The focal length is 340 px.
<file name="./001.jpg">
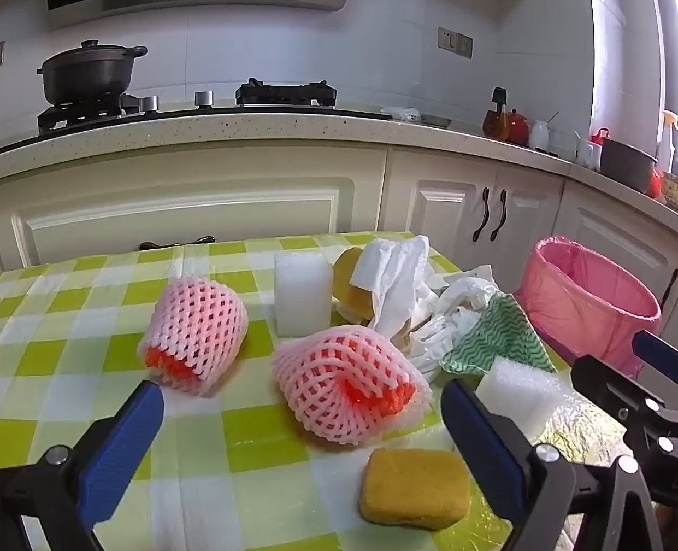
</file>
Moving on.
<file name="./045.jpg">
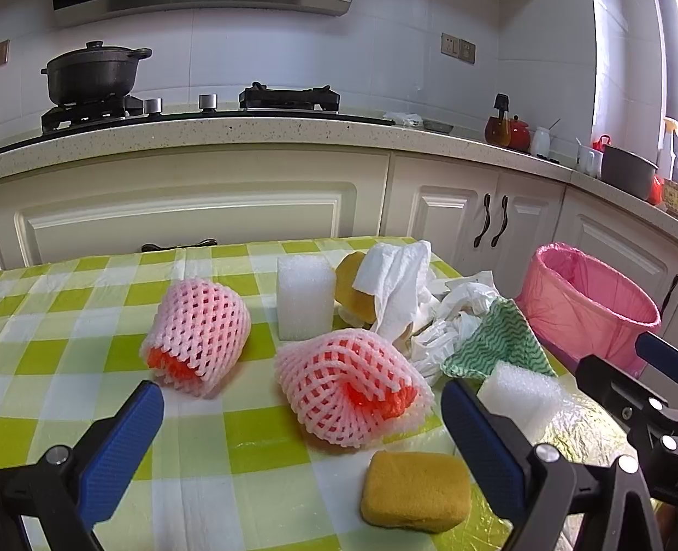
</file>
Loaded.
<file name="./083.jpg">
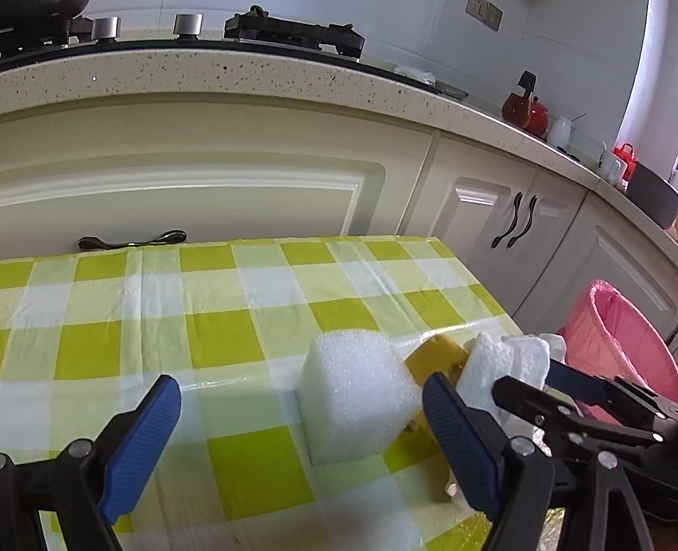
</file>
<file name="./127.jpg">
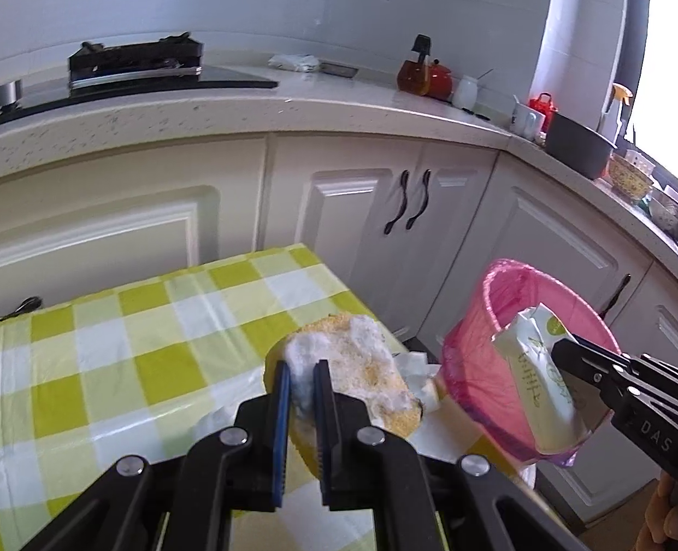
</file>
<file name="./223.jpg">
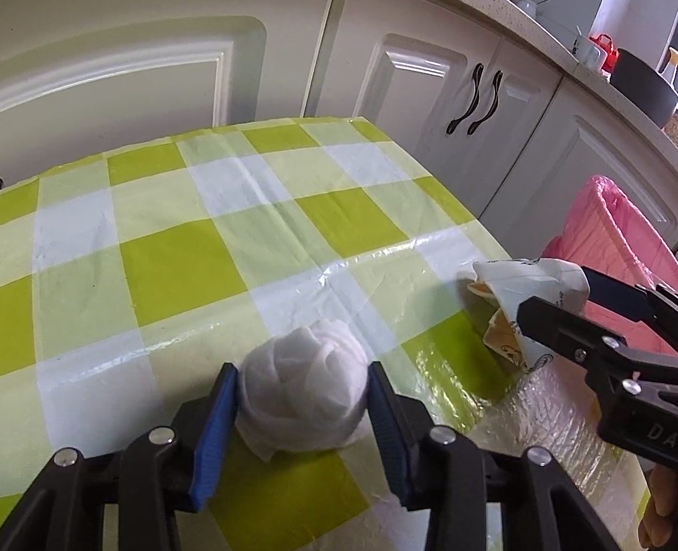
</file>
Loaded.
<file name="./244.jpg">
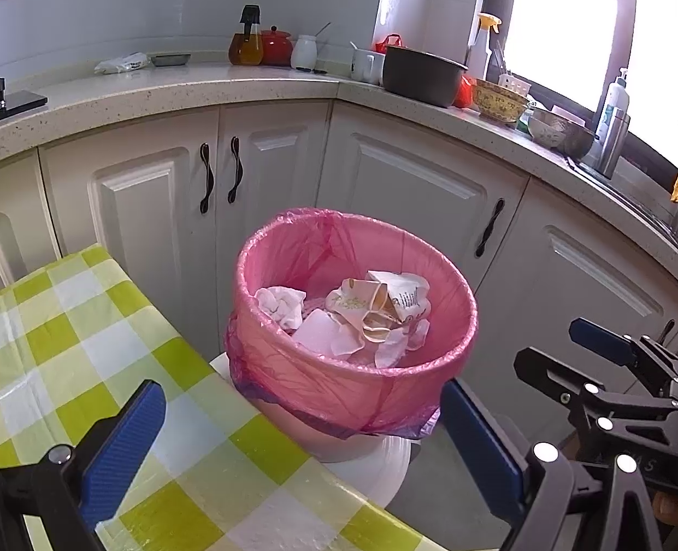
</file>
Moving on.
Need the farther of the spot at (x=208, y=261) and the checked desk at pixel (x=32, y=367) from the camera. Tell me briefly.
Farther: the spot at (x=208, y=261)
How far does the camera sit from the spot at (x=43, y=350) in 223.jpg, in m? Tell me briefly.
About 0.107 meters from the camera.
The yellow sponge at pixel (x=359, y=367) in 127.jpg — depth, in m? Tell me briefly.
Maybe 0.132 meters.
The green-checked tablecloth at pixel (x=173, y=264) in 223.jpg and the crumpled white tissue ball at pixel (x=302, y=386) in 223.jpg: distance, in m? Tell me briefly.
It's about 0.102 meters.
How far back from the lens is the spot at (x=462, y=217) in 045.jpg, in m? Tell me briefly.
The spot at (x=462, y=217) in 045.jpg sits about 0.699 meters away.
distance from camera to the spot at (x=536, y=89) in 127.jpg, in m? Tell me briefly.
That's 0.773 meters.
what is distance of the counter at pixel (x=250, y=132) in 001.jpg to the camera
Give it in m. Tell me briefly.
That's 0.447 meters.
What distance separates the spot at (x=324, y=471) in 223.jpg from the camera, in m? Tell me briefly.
Estimated at 0.118 meters.
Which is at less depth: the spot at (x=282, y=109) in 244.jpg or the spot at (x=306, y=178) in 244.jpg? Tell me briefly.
It's the spot at (x=282, y=109) in 244.jpg.
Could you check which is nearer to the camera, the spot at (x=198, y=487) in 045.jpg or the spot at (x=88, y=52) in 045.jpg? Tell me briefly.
The closer one is the spot at (x=198, y=487) in 045.jpg.
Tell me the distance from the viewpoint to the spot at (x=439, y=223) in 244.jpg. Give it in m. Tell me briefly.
Approximately 0.669 meters.
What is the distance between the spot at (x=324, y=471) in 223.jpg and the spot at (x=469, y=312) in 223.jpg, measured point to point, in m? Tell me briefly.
Straight line: 0.127 meters.
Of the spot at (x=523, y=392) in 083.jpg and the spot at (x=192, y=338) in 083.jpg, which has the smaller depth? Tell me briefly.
I'd say the spot at (x=523, y=392) in 083.jpg.
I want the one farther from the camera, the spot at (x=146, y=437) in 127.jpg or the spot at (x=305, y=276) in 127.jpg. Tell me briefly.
That would be the spot at (x=305, y=276) in 127.jpg.
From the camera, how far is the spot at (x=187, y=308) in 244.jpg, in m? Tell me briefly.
The depth is 0.648 meters.
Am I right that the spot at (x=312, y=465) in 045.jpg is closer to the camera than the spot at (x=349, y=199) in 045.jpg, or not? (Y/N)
Y.
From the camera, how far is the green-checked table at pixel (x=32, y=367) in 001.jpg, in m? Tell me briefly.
Approximately 0.222 meters.
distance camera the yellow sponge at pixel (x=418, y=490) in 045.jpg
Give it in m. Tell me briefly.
The depth is 0.167 meters.
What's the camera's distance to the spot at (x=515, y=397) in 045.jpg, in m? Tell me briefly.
That's 0.181 meters.
